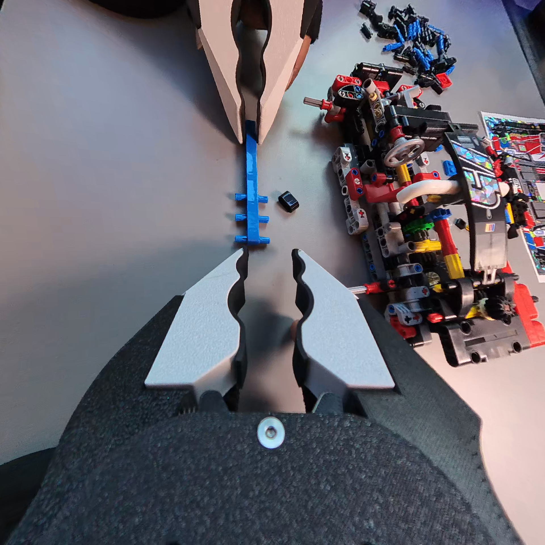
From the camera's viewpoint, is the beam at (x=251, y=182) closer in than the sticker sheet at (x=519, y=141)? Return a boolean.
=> true
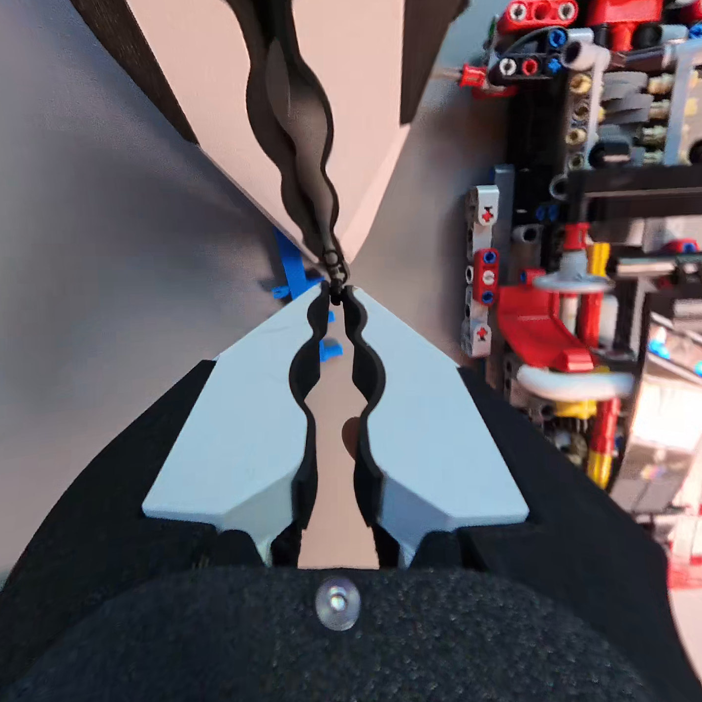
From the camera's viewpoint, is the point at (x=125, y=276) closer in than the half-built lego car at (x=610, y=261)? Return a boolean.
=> false
